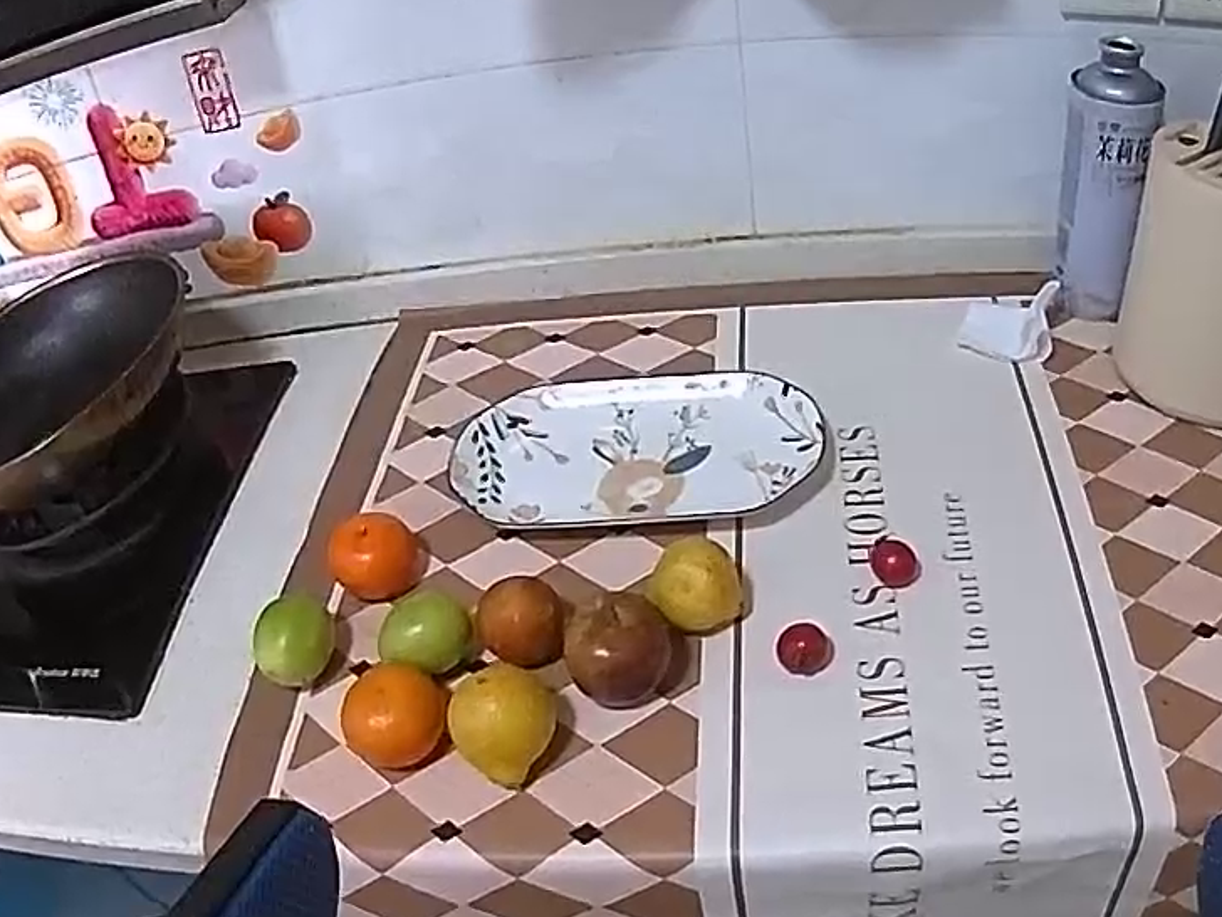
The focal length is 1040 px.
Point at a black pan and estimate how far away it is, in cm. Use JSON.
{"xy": [61, 366], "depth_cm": 79.4}
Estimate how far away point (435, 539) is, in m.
0.734
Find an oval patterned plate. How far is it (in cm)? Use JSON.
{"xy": [712, 442], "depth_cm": 77.9}
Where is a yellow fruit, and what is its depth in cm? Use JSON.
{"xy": [499, 716], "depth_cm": 56.3}
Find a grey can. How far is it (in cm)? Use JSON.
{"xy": [1113, 116], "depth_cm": 74.5}
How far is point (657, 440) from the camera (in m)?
0.787
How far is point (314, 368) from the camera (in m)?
0.903
